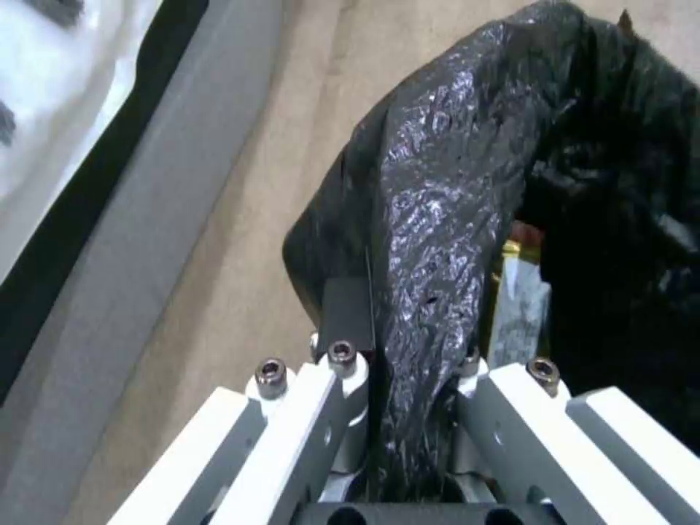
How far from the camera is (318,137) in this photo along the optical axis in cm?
71.6

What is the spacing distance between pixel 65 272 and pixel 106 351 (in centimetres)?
14.1

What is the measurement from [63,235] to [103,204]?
0.063 m

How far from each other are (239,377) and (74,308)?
0.208m

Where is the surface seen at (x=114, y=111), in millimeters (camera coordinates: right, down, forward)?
(-239, -116, 357)

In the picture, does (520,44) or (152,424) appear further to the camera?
(152,424)

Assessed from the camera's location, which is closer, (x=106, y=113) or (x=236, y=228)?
(x=106, y=113)

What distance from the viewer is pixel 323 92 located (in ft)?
2.540

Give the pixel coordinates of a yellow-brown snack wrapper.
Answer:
(515, 292)

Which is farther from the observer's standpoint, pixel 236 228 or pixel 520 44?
pixel 236 228

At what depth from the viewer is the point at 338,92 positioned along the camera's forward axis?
772 mm

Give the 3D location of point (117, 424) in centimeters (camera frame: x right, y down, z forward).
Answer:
(-33.3, 16.8, 50.2)

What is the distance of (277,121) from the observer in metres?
0.750

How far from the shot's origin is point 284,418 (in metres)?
0.076

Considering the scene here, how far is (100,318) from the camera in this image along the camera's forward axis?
450 mm

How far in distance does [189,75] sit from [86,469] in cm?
44.3

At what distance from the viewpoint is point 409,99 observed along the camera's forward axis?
114 millimetres

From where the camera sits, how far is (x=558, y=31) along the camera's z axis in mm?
125
